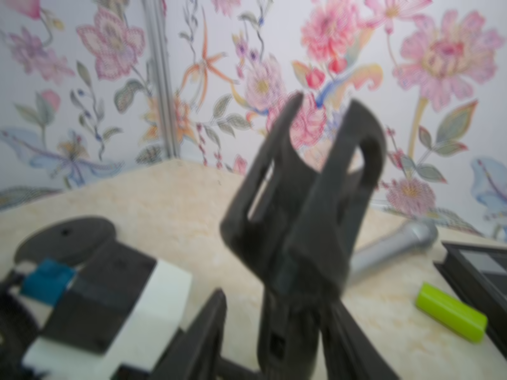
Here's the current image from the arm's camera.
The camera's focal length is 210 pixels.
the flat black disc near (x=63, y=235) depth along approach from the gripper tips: 19.6 cm
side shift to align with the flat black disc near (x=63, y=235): left by 32.7 cm
